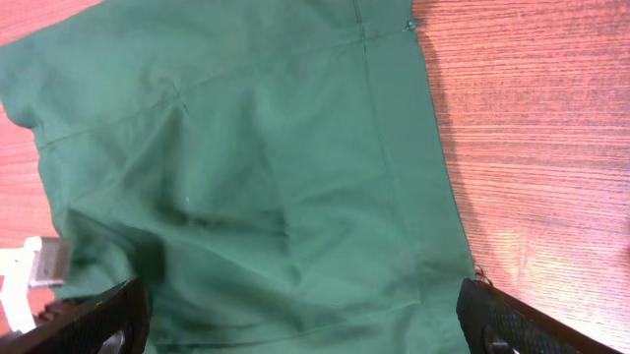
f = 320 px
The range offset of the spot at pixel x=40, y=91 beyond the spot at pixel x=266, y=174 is 8.9 centimeters.
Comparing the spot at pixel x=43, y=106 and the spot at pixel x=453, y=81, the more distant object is the spot at pixel x=43, y=106.
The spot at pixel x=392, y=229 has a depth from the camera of 25.6 centimeters.
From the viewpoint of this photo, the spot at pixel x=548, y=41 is 20.7 centimeters away.
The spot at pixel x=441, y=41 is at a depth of 22.9 centimeters.
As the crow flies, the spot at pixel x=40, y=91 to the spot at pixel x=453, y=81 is 45.3 centimeters.
